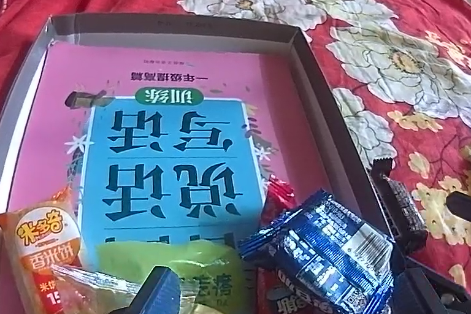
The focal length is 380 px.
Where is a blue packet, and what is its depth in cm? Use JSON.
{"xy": [324, 251], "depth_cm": 17.2}
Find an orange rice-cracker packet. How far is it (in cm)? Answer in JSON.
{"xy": [41, 237], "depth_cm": 15.3}
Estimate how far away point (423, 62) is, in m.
0.402
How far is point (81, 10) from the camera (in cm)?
30.7
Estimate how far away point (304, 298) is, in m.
0.171
